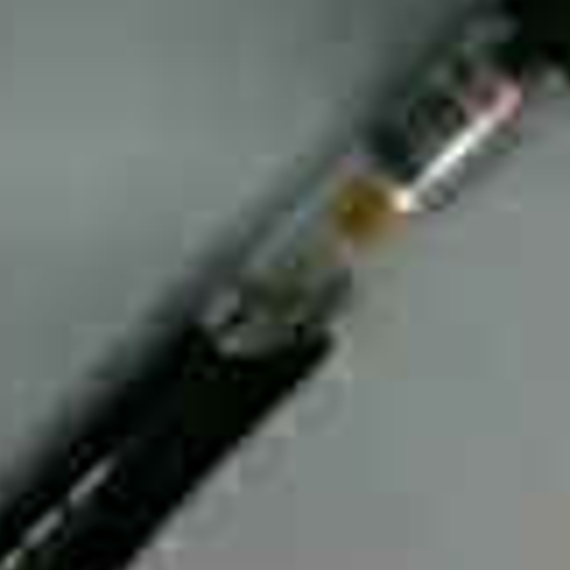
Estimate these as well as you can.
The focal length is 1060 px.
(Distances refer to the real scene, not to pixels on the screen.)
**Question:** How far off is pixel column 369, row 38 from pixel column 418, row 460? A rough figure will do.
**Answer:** ~5 centimeters

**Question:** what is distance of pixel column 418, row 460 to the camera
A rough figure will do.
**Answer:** It's roughly 13 centimeters from the lens.

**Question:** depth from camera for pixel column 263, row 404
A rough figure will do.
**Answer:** 12 centimeters from the camera.

